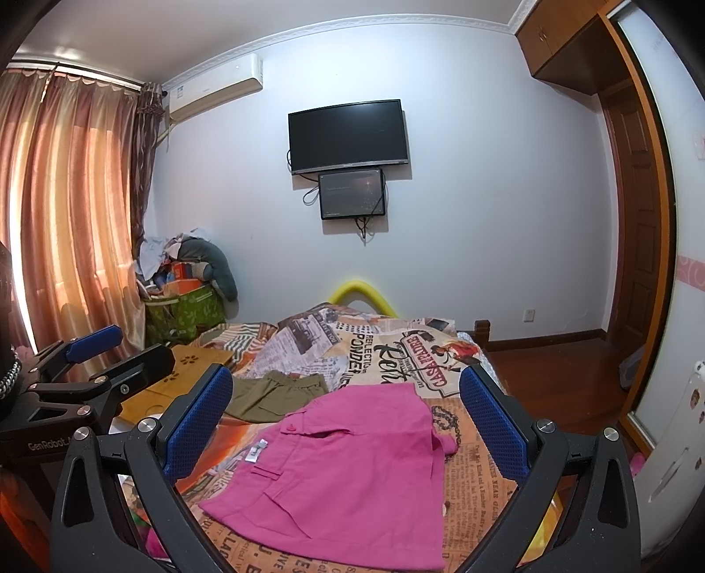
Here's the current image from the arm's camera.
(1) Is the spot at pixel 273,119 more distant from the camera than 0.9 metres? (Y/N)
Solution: Y
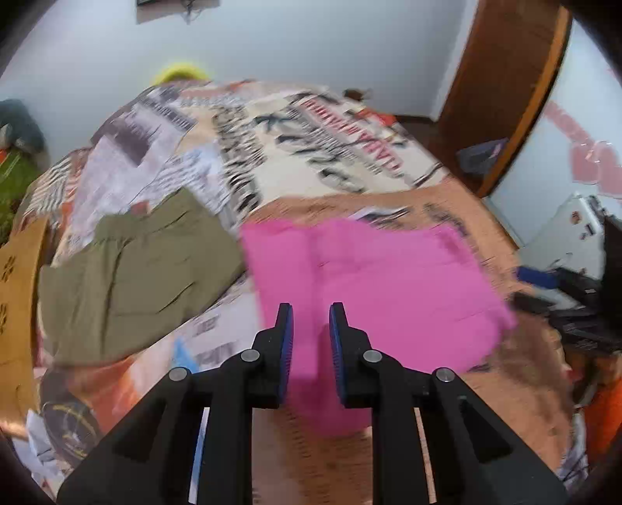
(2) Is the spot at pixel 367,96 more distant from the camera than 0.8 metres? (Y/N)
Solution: Y
